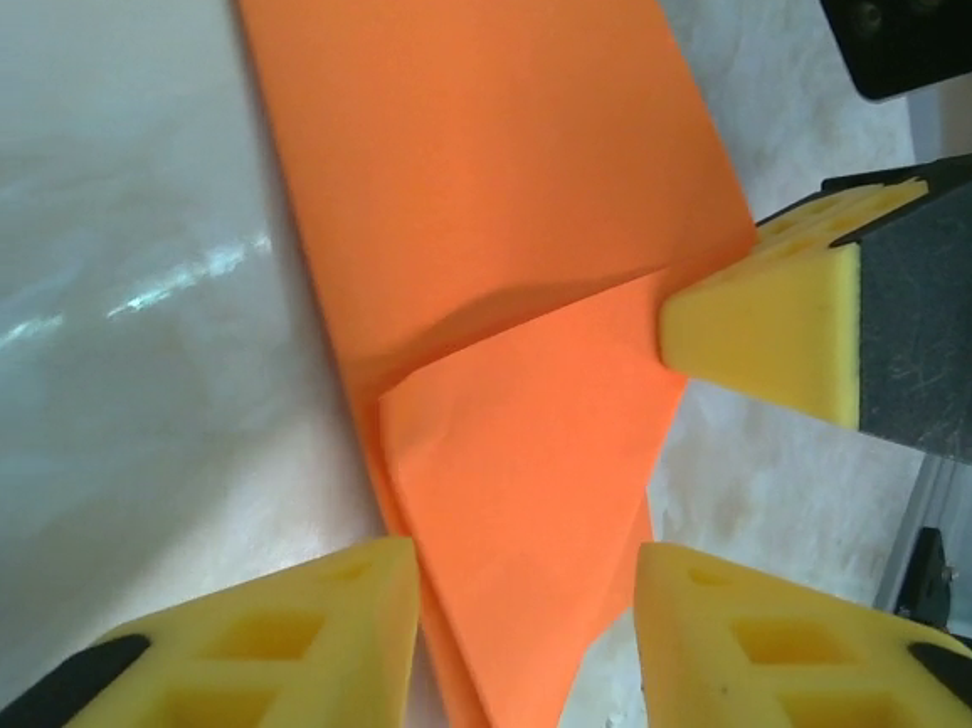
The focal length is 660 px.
**Could you work out the full three-part move from my fingertips to the orange paper @ 501,155 in mm?**
5mm left, 45mm up, 68mm forward

